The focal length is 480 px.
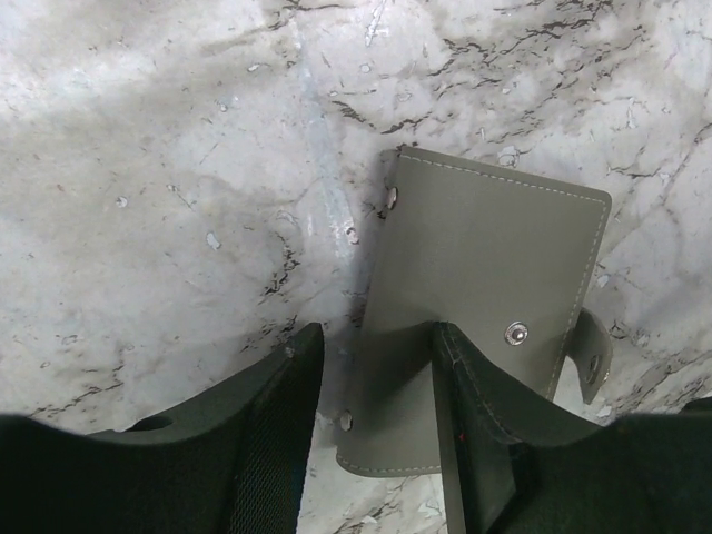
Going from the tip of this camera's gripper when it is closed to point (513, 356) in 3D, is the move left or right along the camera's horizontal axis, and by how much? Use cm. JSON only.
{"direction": "right", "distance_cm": 4.8}

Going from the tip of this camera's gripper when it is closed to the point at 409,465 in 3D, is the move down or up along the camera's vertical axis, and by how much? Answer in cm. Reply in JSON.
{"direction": "down", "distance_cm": 5.0}

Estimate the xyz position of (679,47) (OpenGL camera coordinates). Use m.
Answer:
(0.125, 0.085, -0.175)

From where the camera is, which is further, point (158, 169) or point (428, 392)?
point (428, 392)

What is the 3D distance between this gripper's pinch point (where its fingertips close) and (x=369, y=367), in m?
0.01

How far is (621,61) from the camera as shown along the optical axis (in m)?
0.17

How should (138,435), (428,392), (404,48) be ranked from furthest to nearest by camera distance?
(428,392) → (404,48) → (138,435)

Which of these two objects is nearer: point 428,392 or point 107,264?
point 107,264

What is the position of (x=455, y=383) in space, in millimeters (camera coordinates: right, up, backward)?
(20, -24, -96)

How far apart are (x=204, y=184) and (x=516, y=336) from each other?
4.34 inches

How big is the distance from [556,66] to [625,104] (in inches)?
1.44

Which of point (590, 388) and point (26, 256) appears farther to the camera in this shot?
point (590, 388)

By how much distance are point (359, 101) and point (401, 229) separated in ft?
0.13

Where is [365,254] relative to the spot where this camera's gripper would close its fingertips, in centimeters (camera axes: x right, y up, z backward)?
(-0.4, 2.4, -0.4)

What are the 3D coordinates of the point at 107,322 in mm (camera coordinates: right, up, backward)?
(-65, -15, -132)

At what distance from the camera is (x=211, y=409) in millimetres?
83

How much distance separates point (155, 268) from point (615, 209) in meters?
0.17

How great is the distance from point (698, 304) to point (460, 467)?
200mm

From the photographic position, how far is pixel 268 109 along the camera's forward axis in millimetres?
132

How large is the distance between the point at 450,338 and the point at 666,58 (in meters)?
0.15

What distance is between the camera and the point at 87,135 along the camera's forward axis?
0.395 feet

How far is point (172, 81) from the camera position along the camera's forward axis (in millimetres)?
123

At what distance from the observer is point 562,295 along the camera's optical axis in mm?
161

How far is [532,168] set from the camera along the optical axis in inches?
6.52

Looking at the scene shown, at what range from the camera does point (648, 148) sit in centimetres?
18.2

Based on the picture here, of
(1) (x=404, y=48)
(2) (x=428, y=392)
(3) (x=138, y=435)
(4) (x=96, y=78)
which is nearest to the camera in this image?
(3) (x=138, y=435)

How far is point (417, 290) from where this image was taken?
152 millimetres
